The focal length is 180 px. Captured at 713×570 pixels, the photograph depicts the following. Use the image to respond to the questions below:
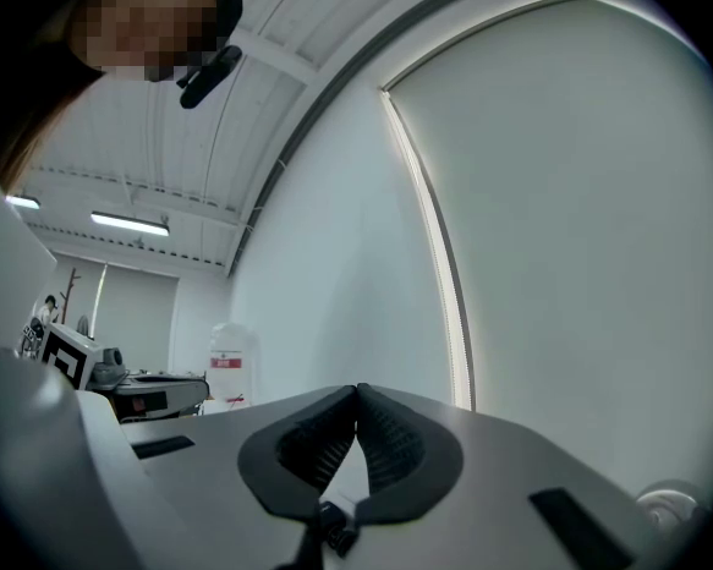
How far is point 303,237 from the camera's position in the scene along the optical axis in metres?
0.820

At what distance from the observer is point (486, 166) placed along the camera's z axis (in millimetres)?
366

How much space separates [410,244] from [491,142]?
38.6 centimetres

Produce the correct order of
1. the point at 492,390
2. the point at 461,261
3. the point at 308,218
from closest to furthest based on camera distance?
the point at 492,390
the point at 461,261
the point at 308,218

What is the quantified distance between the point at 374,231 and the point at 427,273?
0.194m

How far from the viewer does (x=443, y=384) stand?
0.881 ft

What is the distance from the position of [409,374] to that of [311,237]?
25.38 inches

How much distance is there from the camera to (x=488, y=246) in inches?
13.33

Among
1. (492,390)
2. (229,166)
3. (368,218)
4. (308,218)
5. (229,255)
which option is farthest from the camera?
(229,255)

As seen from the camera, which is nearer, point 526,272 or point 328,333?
point 526,272

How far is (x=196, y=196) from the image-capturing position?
6.193 feet

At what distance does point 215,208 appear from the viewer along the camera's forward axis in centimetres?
205.6

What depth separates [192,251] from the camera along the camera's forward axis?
282.8cm

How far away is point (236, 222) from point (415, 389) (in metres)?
2.793

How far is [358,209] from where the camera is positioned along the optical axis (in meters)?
0.546

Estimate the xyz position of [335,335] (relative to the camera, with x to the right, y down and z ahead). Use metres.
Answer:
(-0.057, 0.139, 0.492)

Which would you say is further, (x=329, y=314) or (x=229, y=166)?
(x=229, y=166)

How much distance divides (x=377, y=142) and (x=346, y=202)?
9.82 inches

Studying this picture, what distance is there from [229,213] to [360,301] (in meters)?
2.641

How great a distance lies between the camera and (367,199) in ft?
1.731

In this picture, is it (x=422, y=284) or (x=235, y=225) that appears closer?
(x=422, y=284)

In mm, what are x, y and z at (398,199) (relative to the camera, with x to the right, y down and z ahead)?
(105, -215, 441)

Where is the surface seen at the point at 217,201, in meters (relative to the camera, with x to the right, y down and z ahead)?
(-1.838, -1.130, 1.998)
